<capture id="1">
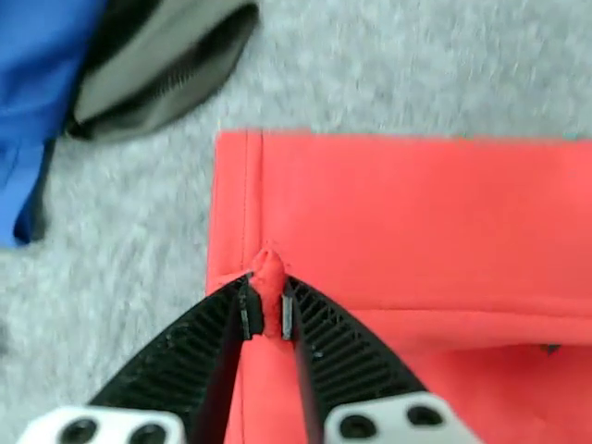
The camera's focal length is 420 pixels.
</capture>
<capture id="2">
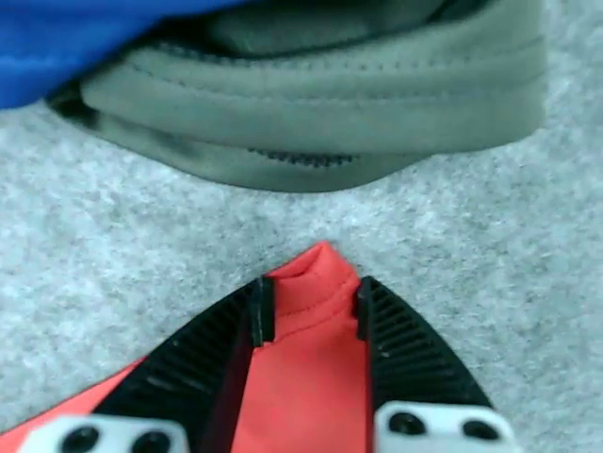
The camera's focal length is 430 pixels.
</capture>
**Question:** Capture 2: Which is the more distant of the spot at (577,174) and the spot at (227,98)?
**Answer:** the spot at (577,174)

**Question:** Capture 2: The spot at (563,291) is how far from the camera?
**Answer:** 11.4 cm

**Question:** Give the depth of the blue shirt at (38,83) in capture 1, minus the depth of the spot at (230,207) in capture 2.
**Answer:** 6.9 cm

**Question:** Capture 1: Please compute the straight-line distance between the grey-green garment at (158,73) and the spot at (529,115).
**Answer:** 17.2 cm

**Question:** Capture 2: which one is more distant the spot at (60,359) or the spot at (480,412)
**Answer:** the spot at (60,359)

